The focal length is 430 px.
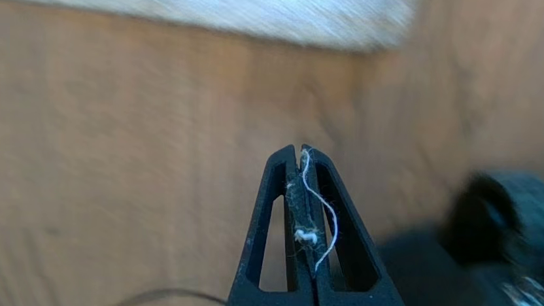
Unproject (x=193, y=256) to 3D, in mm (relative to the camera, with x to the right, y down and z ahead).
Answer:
(-112, 147, 593)

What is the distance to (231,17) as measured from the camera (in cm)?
39.2

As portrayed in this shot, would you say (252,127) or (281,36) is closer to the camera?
(281,36)

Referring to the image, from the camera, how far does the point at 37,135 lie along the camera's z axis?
1.514 ft

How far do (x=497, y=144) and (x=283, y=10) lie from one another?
337 mm

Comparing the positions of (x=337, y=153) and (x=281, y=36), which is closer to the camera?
(x=281, y=36)

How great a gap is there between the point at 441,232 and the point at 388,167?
0.153 meters

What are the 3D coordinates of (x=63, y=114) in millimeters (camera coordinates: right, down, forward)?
(-223, -41, 452)

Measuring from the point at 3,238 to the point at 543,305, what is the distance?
614 millimetres

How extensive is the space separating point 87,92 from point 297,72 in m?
0.220

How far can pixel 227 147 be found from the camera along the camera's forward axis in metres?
0.501

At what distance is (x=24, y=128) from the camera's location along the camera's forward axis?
455 mm

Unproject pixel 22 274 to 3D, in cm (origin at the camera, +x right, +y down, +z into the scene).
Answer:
(-35.2, 17.1, 57.7)

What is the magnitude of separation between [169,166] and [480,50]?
0.371 m

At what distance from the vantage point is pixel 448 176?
1.859 ft

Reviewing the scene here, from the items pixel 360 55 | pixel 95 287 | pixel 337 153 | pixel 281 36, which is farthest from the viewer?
pixel 95 287

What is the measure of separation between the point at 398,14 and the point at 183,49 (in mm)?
210

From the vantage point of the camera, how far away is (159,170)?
19.92 inches

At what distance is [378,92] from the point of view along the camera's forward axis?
486mm

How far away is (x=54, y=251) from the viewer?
0.559 meters

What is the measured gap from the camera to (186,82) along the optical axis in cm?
45.1

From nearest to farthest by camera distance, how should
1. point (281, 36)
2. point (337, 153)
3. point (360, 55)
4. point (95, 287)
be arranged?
point (281, 36), point (360, 55), point (337, 153), point (95, 287)

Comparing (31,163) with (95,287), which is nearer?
(31,163)
